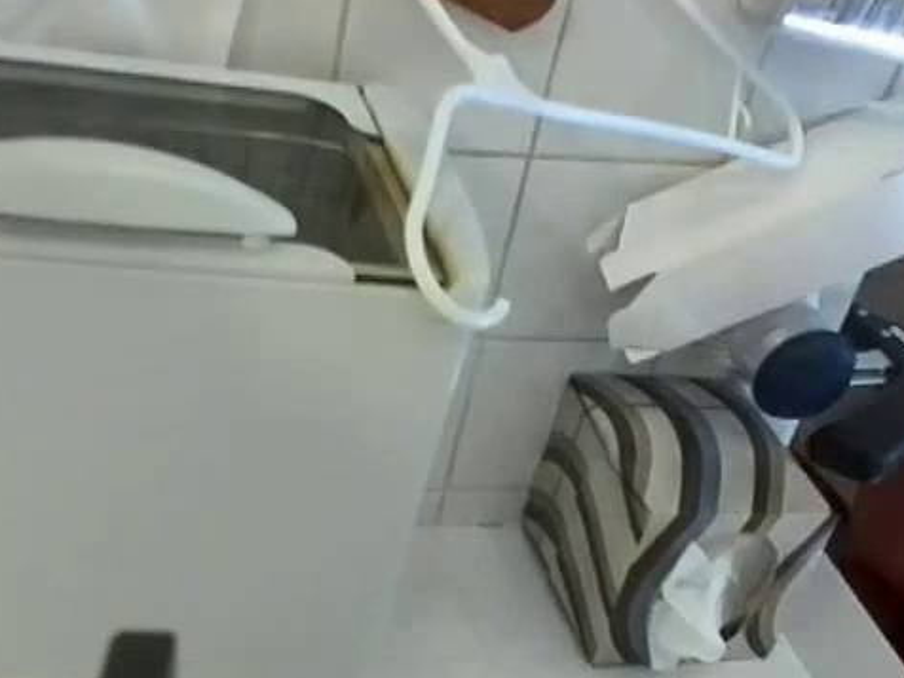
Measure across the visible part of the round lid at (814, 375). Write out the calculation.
Actual size ≈ 5.5 cm
Edge pixels: (754, 375), (853, 375)
Size in pixels = 853 − 754 = 99 px
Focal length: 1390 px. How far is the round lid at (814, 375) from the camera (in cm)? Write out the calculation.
Distance = focal length × actual size / size in pixels = 1390 × 5.5 / 99 = 77.2 cm
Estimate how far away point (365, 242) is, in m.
0.54
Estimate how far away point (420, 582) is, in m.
0.84
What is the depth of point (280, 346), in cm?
52.4
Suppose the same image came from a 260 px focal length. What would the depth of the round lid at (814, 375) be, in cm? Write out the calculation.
Distance = focal length × actual size / size in pixels = 260 × 5.5 / 99 = 14.4 cm
